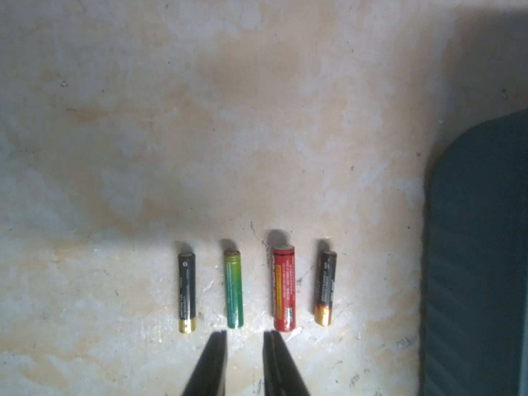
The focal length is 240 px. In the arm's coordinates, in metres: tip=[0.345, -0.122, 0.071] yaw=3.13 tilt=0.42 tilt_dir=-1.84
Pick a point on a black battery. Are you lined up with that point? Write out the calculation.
Black battery: at (186, 291)
Spot straight below the gripper: (242, 290)
Error right in the picture ≈ -0.031 m
Error up in the picture ≈ 0.002 m
Picture right, in the arm's axes = (cos(yaw), sin(yaw)) = (cos(3.13), sin(3.13)) = (-1.000, 0.012)
Picture up, in the arm's axes = (-sin(yaw), cos(yaw)) = (-0.012, -1.000)
Move = error right · picture right + error up · picture up = -0.031 · (-1.000, 0.012) + 0.002 · (-0.012, -1.000) = (0.031, -0.002) m
Target = tip + move = (0.345, -0.122) + (0.031, -0.002) = (0.376, -0.124) m
Distance to move = √(0.031² + (-0.002)²) = 0.031 m
Lined up (within 0.02 m)? 0.031 ≥ 0.02, so no
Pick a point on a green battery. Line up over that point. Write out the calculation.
Green battery: at (234, 289)
Spot straight below the gripper: (242, 290)
Error right in the picture ≈ -0.005 m
Error up in the picture ≈ 0.002 m
Picture right, in the arm's axes = (cos(yaw), sin(yaw)) = (cos(3.13), sin(3.13)) = (-1.000, 0.012)
Picture up, in the arm's axes = (-sin(yaw), cos(yaw)) = (-0.012, -1.000)
Move = error right · picture right + error up · picture up = -0.005 · (-1.000, 0.012) + 0.002 · (-0.012, -1.000) = (0.005, -0.002) m
Target = tip + move = (0.345, -0.122) + (0.005, -0.002) = (0.350, -0.124) m
Distance to move = √(0.005² + (-0.002)²) = 0.005 m
Lined up to begin with (within 0.02 m)? 0.005 < 0.02, so yes
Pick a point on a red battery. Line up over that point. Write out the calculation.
Red battery: at (284, 287)
Spot straight below the gripper: (242, 290)
Error right in the picture ≈ 0.024 m
Error up in the picture ≈ 0.002 m
Picture right, in the arm's axes = (cos(yaw), sin(yaw)) = (cos(3.13), sin(3.13)) = (-1.000, 0.012)
Picture up, in the arm's axes = (-sin(yaw), cos(yaw)) = (-0.012, -1.000)
Move = error right · picture right + error up · picture up = 0.024 · (-1.000, 0.012) + 0.002 · (-0.012, -1.000) = (-0.024, -0.002) m
Target = tip + move = (0.345, -0.122) + (-0.024, -0.002) = (0.321, -0.124) m
Distance to move = √((-0.024)² + (-0.002)²) = 0.024 m
Lined up to begin with (within 0.02 m)? 0.024 ≥ 0.02, so no
